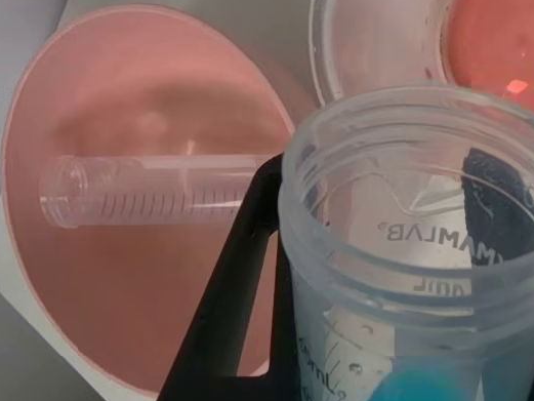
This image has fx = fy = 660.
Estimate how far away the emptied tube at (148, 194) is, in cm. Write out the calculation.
Physical size: about 2.9 cm
Opposite edges: (148, 156), (149, 225)
Apparent size = sqrt((149 - 148)^2 + (225 - 156)^2) = 69 px
Distance from the camera = focal length * physical size / apparent size = 660 * 2.9 / 69 = 27.7 cm
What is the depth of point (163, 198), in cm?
28.2
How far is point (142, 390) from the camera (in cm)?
26.0
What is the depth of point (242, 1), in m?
0.301
